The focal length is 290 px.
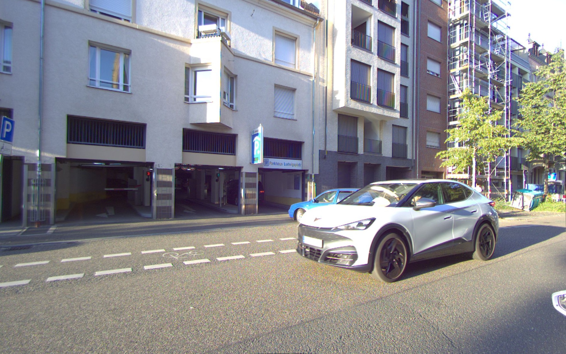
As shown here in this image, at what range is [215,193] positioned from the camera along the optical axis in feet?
59.9

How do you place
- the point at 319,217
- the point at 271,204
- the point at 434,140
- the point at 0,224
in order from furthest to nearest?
the point at 434,140 → the point at 271,204 → the point at 0,224 → the point at 319,217

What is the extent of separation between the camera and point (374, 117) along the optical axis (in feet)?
64.9

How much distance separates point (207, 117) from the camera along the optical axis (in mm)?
12448

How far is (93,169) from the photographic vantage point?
2147 cm

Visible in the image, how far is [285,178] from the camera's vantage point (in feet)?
60.9

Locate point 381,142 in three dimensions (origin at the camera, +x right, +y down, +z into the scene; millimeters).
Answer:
(6587, -2416, 19821)

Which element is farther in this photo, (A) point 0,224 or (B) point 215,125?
(B) point 215,125

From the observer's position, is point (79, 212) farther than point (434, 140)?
No

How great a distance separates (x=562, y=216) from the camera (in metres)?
14.2

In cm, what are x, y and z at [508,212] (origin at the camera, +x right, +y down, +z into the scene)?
(1236, 178, 1605)

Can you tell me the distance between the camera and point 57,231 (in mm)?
8724

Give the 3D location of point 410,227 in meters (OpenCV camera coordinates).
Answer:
(2.12, 0.79, 4.91)

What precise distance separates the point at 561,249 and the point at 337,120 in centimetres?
1264

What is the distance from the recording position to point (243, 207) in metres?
14.1

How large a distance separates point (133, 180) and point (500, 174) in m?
29.9

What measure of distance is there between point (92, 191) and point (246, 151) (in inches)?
566

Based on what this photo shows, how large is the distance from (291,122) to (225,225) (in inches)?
291

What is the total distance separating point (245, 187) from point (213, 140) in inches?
215

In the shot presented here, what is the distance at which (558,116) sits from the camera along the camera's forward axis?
62.9ft

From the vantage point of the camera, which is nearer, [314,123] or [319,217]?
[319,217]

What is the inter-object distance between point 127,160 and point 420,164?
65.1 ft

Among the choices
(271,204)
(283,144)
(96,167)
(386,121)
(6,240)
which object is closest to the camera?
(6,240)
